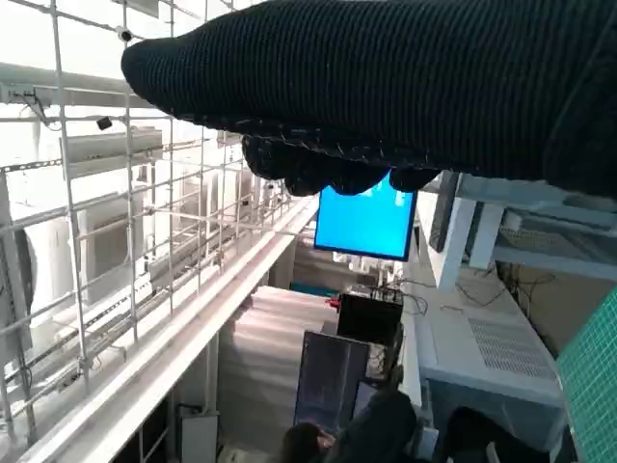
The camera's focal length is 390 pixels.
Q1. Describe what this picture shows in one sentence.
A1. A dark ribbed glove or sleeve fills the top of a tilted view of a cluttered workspace, with a bright blue screen, a white wire grid on the left and pale equipment on the right.

Q2. So how far away from us is the glove at pixel (406, 86) in this picture? (in cm)
A2. About 5.8 cm

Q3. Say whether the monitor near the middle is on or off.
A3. It is on.

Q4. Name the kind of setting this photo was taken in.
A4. It looks like an indoor workspace or lab with equipment and a wire mesh partition.

Q5. More than 10 cm between the camera and the spot at (454, 82)?
A5. Nope

Q6. Work out how far the spot at (412, 52) is from the camera's viewpoint. (in cm)
A6. About 5.7 cm

